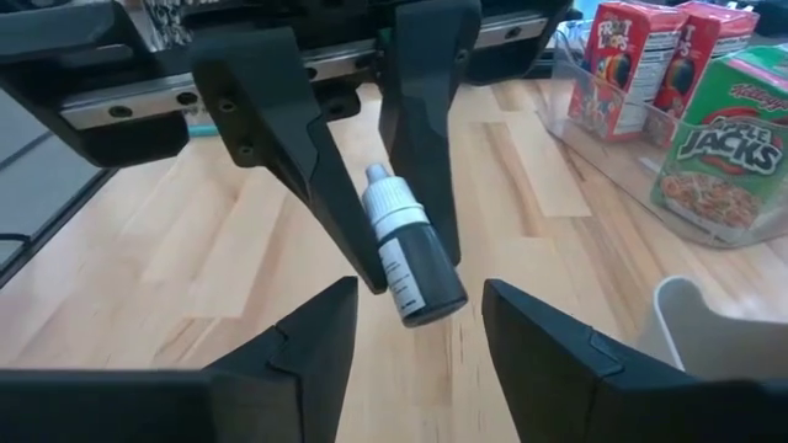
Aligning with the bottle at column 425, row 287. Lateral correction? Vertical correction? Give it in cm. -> left by 0.2, then up by 0.5
